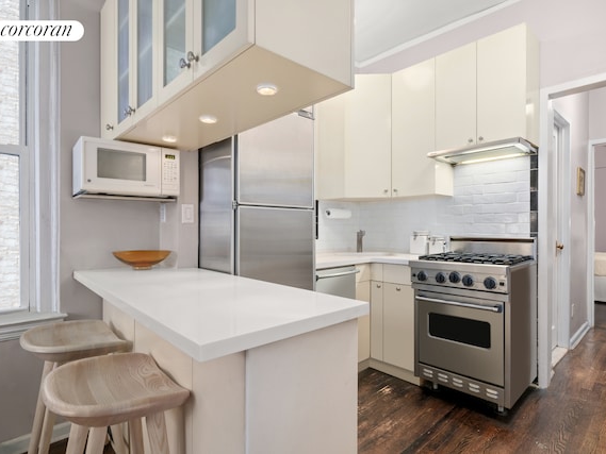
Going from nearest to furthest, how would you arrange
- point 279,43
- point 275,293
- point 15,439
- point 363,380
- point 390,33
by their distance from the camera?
point 279,43 < point 275,293 < point 15,439 < point 363,380 < point 390,33

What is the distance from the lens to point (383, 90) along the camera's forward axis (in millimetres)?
3121

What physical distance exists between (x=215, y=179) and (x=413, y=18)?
7.46 feet

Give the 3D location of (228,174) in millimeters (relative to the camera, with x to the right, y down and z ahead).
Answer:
(-418, -293, 1995)

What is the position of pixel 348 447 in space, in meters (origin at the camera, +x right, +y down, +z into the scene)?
(0.15, 0.71, 1.14)

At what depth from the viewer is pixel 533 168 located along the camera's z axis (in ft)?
8.58

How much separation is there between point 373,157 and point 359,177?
208 millimetres

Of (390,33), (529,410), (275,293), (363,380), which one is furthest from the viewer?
(390,33)

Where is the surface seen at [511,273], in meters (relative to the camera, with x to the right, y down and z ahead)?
(1.30, 0.29, 2.18)

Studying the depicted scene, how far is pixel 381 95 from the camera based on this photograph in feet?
10.3

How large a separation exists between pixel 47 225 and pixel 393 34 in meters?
3.13

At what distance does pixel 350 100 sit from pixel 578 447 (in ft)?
9.47

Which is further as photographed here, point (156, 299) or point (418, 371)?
point (418, 371)

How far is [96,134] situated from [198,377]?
1.74 m

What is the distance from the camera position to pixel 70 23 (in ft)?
6.66

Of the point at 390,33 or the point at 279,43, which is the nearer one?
the point at 279,43

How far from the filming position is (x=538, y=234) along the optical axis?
258cm

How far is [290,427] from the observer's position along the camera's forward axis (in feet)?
3.18

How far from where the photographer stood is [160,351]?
127 cm

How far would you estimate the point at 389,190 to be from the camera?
3089 mm

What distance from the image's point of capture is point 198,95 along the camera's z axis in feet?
4.35

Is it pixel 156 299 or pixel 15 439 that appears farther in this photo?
pixel 15 439

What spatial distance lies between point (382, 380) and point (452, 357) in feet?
1.98
